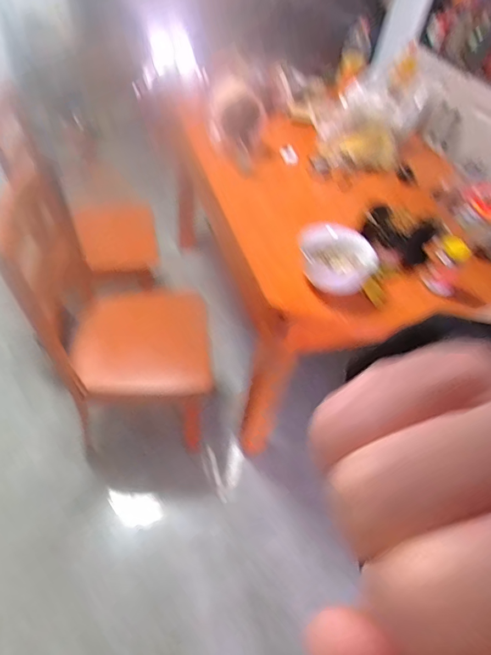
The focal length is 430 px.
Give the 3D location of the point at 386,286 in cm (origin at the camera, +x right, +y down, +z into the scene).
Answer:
(33.7, -9.8, 103.5)

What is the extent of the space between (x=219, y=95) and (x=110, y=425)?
1.10 meters

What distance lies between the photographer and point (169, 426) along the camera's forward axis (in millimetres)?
1504

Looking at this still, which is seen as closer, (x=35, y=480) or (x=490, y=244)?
(x=490, y=244)

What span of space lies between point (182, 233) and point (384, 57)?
1120 millimetres

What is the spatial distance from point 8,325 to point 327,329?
1.22 metres

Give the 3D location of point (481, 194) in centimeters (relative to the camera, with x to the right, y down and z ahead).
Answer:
(68.1, -38.3, 124.3)

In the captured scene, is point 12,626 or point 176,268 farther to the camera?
point 176,268

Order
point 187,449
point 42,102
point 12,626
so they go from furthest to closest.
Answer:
1. point 42,102
2. point 187,449
3. point 12,626

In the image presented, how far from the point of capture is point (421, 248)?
3.648 feet

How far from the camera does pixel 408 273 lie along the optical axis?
1063 millimetres

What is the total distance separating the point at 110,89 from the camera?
1918 mm

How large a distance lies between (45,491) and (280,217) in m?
1.14

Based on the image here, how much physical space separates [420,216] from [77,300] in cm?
105.9

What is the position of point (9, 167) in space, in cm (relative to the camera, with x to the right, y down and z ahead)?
(-65.9, -44.8, 120.7)

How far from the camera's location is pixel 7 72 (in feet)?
6.22

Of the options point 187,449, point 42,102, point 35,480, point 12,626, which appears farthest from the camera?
point 42,102

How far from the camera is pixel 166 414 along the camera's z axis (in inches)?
58.74

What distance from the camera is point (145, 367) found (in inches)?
49.60

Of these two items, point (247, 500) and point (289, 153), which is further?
point (247, 500)

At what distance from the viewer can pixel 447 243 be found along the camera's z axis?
38.65 inches

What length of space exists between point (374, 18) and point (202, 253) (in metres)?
1.34

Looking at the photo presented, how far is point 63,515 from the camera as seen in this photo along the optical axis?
1388mm
